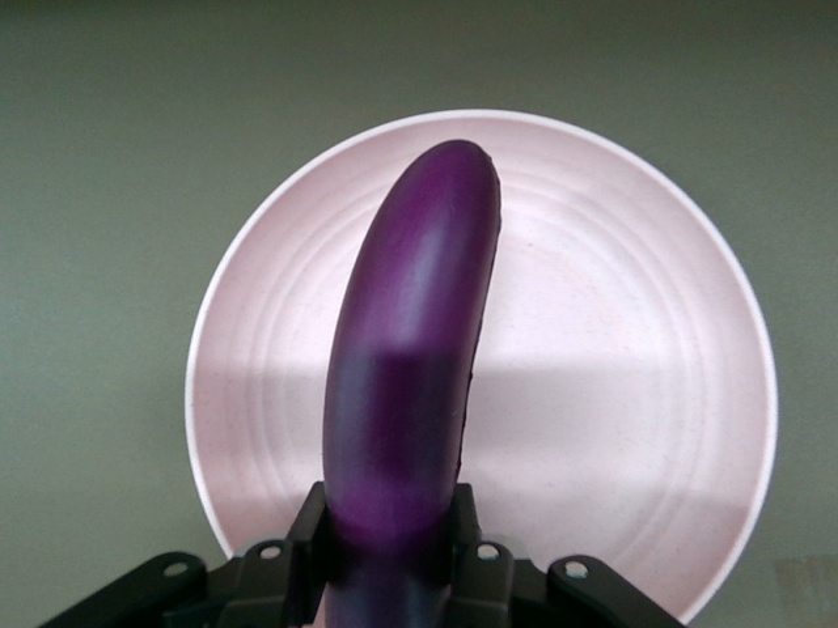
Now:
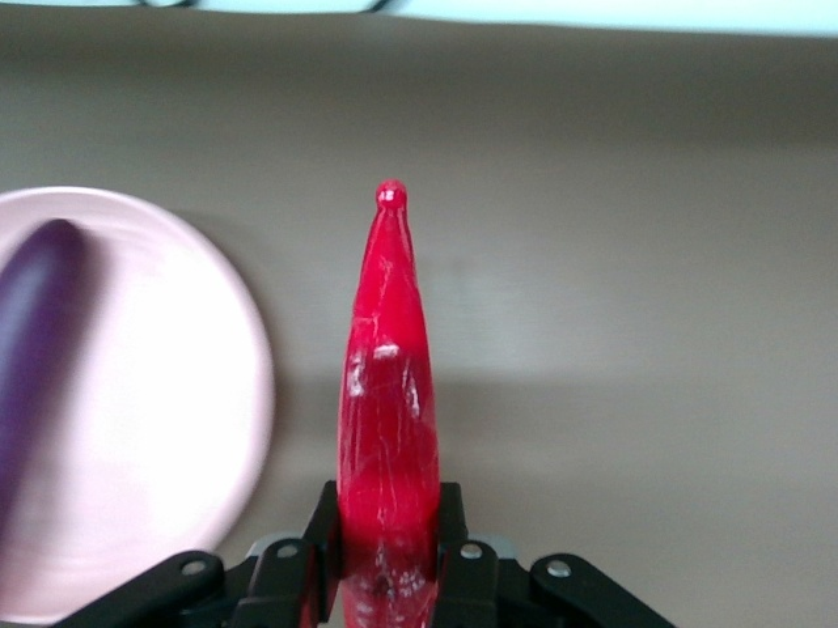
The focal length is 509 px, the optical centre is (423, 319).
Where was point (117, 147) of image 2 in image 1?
[464, 62]
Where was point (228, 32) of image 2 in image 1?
out of view
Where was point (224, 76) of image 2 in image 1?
out of view
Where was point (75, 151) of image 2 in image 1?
[410, 71]
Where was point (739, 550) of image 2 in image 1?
out of view
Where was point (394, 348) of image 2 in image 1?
out of view
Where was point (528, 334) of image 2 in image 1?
out of view
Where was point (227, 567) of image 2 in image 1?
on the gripper
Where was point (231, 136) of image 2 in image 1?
[616, 37]
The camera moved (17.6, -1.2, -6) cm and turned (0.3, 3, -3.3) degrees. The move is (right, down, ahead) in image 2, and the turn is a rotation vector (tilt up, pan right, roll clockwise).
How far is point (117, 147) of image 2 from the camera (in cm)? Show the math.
Same point in image 1: (464, 62)
Lens distortion: small
Corrected for the turn = (464, 62) rotated by (-0.3, -3, 3.3) degrees = (452, 68)
Parallax in x = 452 − 117 = 335 px
Pixels from centre = 452 − 423 = 29 px
Depth = (focal length × move right − pixels from centre × move ahead) / parallax = (509 × 17.6 − 29 × (-6)) / 335 = (8958.4 − (-174)) / 335 = 9132.4 / 335 = 27.3 cm
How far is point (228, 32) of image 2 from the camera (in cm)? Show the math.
Same point in image 1: out of view, so can't triangulate
Depth by eye ≈ 27.6 cm
